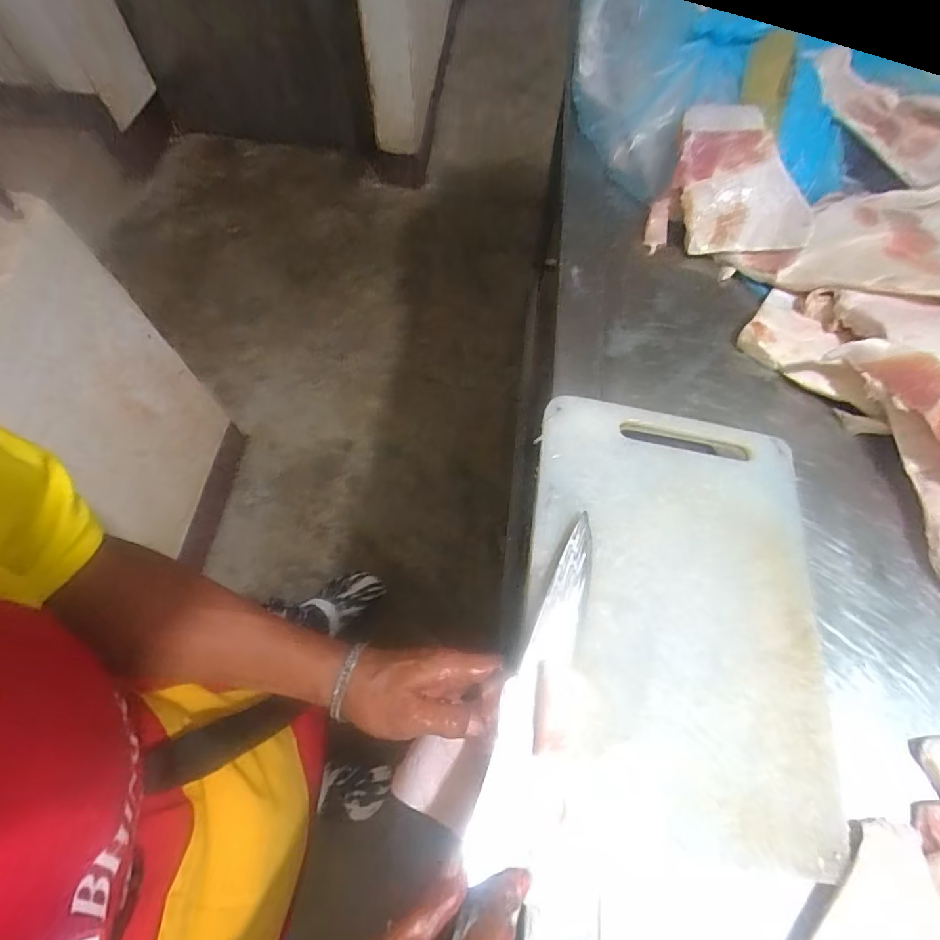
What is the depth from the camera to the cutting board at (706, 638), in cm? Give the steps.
Edge pixels: (642, 409), (709, 864)
Actual size across the view ≈ 37.3 cm
Size in pixels = √((709 - 642)² + (864 - 409)²) = 460 px
Focal length ≈ 500 px
Distance from the camera = focal length · actual size / size in pixels = 500 · 37.3 / 460 = 40.5 cm
